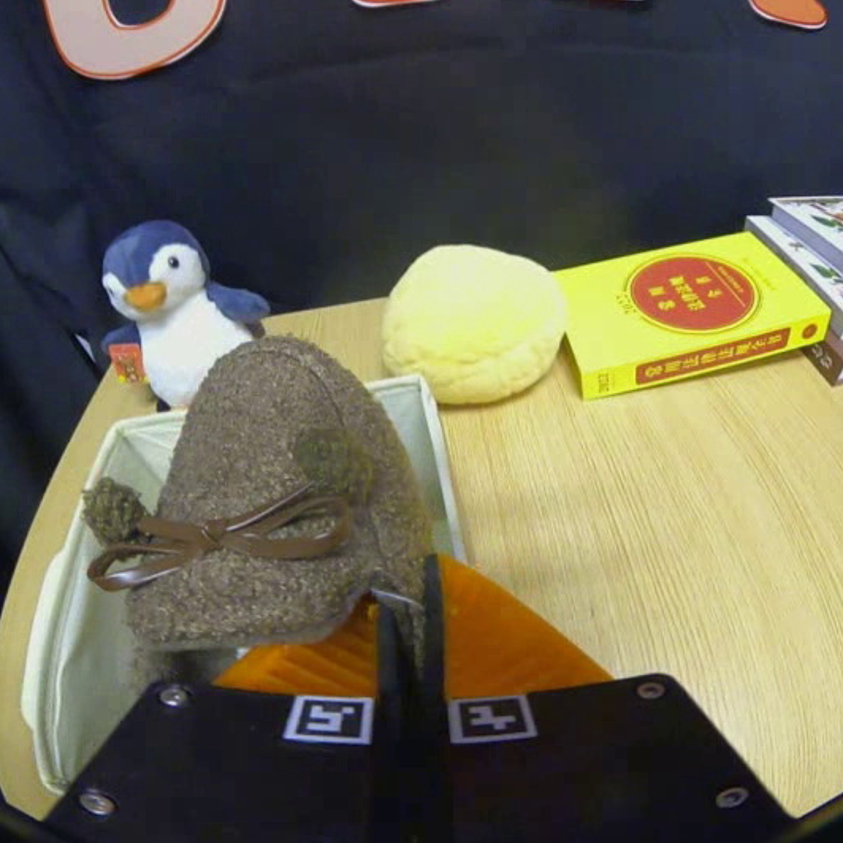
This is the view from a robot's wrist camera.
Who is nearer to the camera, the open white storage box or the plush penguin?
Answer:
the open white storage box
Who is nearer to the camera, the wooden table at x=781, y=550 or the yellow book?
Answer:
the wooden table
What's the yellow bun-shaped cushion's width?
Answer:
15.3 cm
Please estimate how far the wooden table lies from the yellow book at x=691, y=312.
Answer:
26.1 cm
